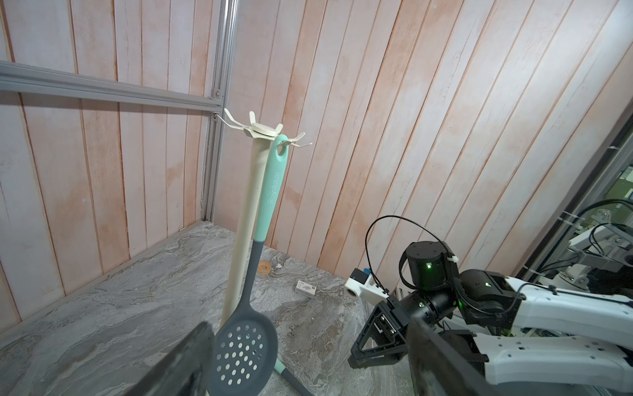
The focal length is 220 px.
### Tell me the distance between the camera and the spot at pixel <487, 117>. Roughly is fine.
58 cm.

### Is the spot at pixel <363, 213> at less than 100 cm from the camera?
Yep.

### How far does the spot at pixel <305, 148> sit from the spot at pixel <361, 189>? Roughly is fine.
22 cm.

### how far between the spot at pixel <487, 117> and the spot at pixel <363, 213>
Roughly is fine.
40 cm.

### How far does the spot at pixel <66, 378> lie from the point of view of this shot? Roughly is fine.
33 cm.

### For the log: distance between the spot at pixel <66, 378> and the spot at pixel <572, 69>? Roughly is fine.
112 cm.

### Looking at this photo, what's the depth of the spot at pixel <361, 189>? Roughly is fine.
70 cm.

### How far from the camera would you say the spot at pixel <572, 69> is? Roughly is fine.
51 cm.

